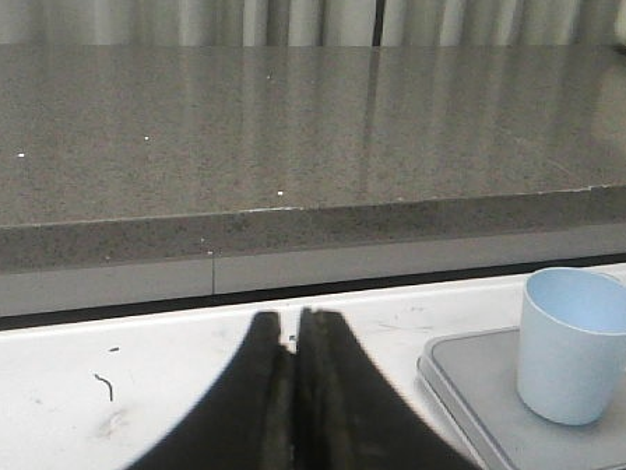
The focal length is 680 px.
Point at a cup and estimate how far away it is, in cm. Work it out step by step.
Position in the image: (590, 340)
Endpoints: (572, 425), (589, 272)
Size in pixels = √((589 − 572)² + (425 − 272)²) = 154 px
Real size ≈ 10.1 cm
Depth = focal length × real size / size in pixels = 680 × 10.1 / 154 = 44.6 cm
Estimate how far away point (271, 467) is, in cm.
7.1
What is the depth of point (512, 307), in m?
0.651
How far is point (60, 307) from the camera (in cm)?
59.2
